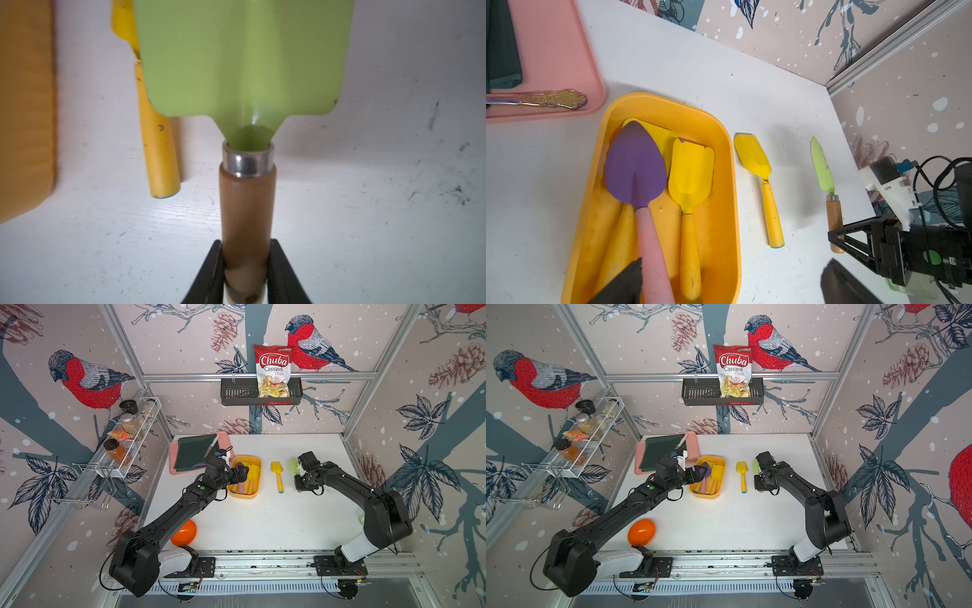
Query: Please report the distance between the lens and the spot at pixel (552, 196). A rough figure will do.
Result: 219 millimeters
Query: If I'm looking through this camera, how far away is the storage box seen at (730, 203)? A rough figure will do.
Result: 265 millimeters
Query: Find the distance between the purple shovel seen at (636, 163) and the camera. A rough figure will do.
Result: 253 millimeters
Query: Determine whether the spot at pixel (655, 123) or the loose yellow shovel seen at (753, 155) is closer to the camera.
Result: The spot at pixel (655, 123)
